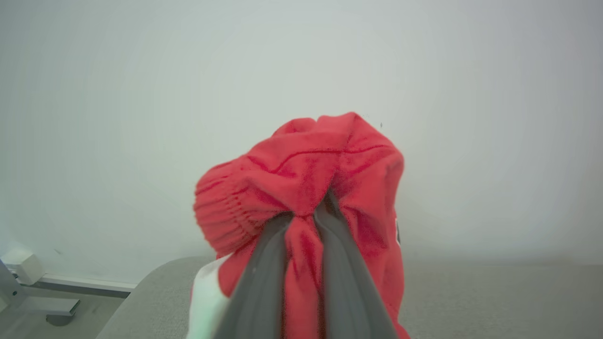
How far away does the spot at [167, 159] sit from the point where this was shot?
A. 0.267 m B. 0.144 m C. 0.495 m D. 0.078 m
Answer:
C.
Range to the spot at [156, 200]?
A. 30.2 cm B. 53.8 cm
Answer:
B.
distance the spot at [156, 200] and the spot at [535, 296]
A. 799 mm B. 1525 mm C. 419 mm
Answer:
A.
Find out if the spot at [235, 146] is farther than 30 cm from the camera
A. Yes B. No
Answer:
A.
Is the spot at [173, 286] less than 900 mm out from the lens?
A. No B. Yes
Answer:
B.
